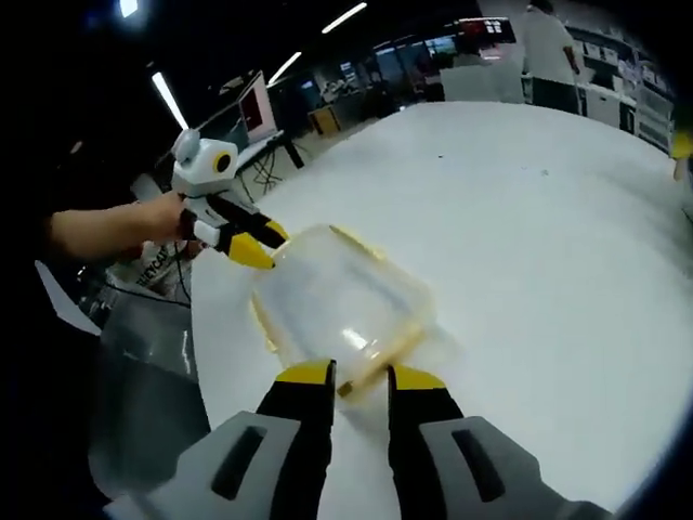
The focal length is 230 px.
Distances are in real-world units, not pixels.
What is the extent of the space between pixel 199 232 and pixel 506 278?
0.313 meters

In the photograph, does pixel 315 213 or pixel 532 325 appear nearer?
pixel 532 325

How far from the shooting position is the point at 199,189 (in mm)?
206

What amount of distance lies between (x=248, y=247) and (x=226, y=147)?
128 mm

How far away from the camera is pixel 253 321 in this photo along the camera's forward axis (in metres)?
0.297

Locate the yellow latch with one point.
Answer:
(382,362)

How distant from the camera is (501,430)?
10.8 cm

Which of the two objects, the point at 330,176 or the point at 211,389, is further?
the point at 330,176

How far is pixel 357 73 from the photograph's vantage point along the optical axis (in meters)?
3.647

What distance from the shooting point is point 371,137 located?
2.275ft

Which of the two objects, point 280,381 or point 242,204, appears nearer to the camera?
point 280,381

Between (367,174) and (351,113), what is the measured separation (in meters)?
4.987

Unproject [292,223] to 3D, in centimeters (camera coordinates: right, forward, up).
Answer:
(-12.6, 45.0, 8.1)

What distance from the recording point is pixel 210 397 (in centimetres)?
22.9

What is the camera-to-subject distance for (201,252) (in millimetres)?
626

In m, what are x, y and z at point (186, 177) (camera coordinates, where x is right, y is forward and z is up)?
(-0.184, 0.189, 0.095)

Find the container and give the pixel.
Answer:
[342,298]

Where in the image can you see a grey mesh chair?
[141,367]

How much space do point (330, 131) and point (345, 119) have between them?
0.443m

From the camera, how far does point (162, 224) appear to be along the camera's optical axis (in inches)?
8.22
